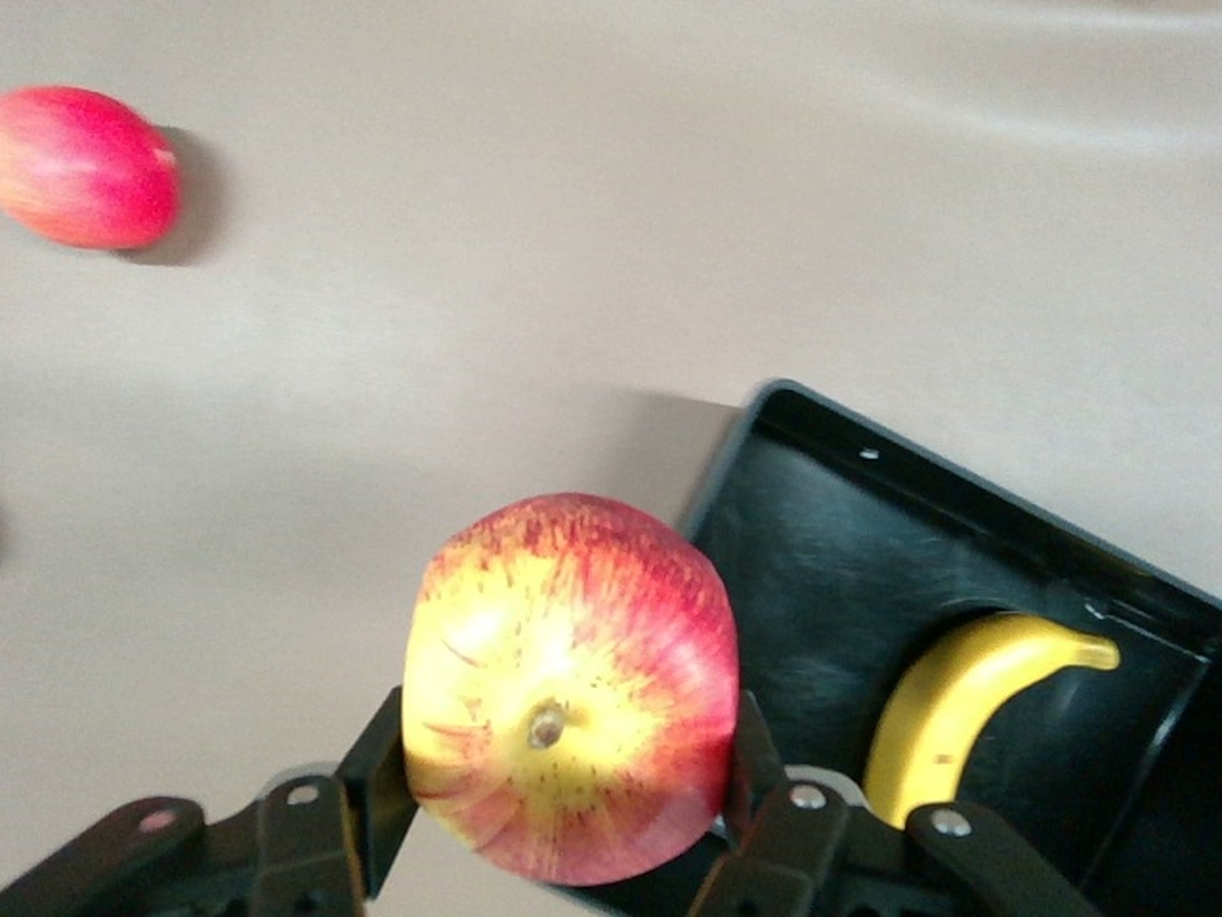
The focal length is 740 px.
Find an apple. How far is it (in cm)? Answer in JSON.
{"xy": [569, 669], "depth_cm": 12.6}
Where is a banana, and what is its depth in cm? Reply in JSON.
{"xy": [936, 715], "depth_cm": 37.2}
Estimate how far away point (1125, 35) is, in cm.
38.8
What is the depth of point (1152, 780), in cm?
40.7
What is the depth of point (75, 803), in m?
0.423
